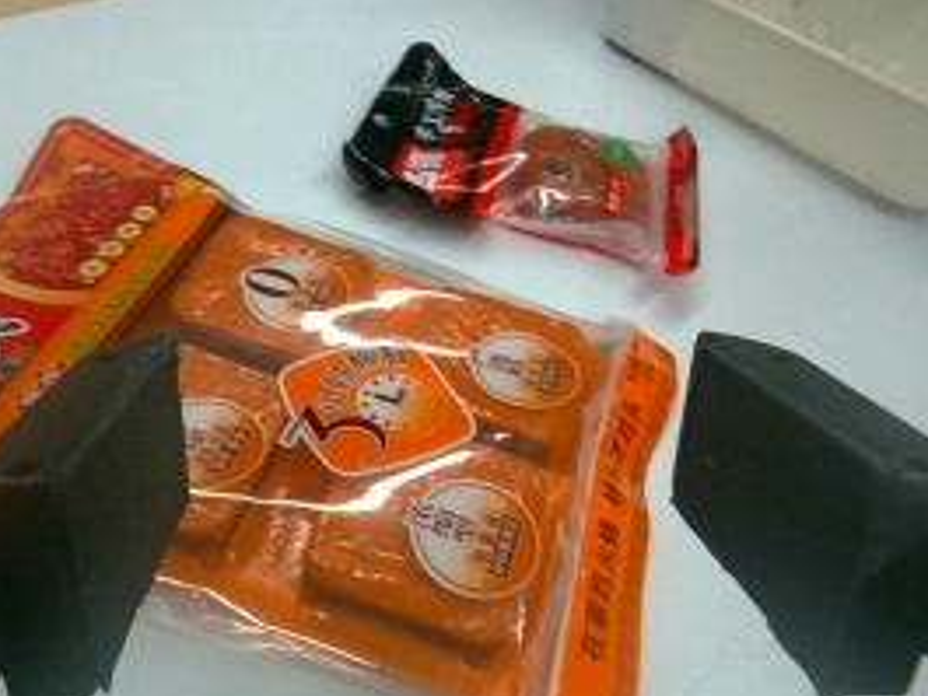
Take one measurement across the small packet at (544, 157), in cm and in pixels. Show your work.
Actual size: about 15.1 cm
Edges: (369, 108), (696, 200)
Apparent size = sqrt((696 - 369)^2 + (200 - 108)^2) = 340 px
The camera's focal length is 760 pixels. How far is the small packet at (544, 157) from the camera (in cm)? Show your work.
Distance = focal length * actual size / apparent size = 760 * 15.1 / 340 = 33.8 cm
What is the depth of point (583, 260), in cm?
32.2
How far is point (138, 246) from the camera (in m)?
0.27
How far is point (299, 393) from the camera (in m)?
0.23
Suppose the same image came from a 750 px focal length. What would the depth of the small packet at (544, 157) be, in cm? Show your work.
Distance = focal length * actual size / apparent size = 750 * 15.1 / 340 = 33.3 cm
